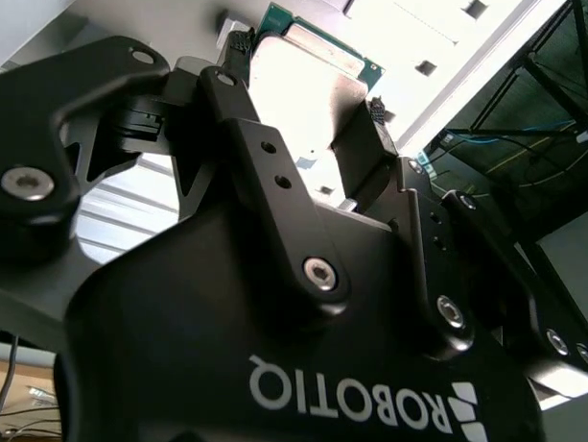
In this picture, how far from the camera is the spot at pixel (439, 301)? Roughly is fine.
~82 mm.
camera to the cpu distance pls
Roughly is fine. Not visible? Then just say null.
~143 mm.
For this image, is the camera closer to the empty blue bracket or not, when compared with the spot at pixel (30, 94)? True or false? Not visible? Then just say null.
null
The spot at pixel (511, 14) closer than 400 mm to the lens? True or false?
True.
